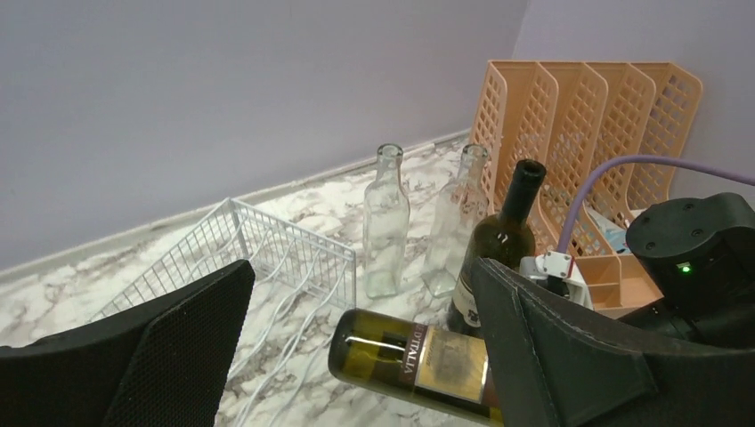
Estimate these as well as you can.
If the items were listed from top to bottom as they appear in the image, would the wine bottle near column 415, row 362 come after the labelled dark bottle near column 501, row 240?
Yes.

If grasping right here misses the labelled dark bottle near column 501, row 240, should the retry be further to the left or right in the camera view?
Right.

